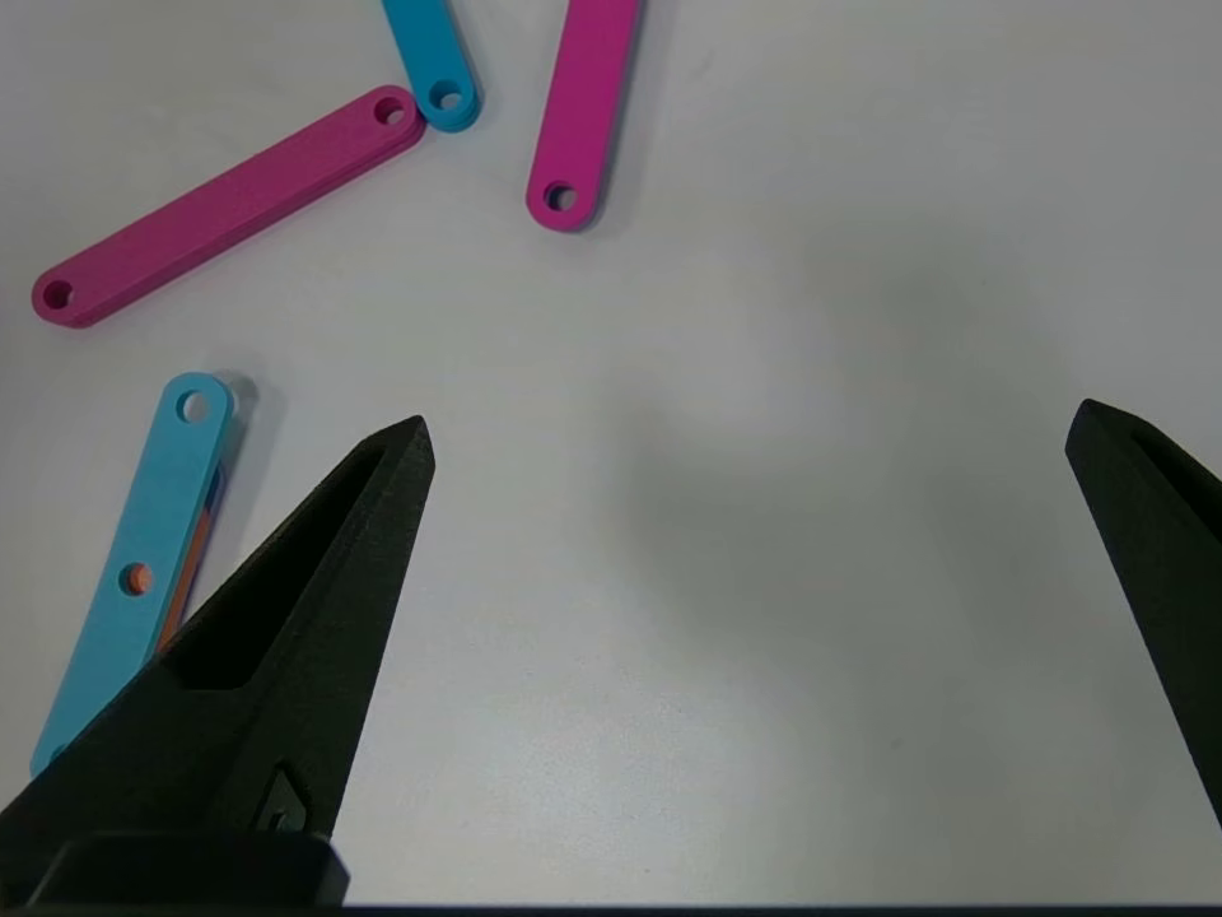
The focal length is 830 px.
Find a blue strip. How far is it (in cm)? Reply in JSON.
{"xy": [175, 475], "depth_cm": 23.1}
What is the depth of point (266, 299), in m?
0.249
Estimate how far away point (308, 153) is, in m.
0.247
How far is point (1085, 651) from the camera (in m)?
0.224
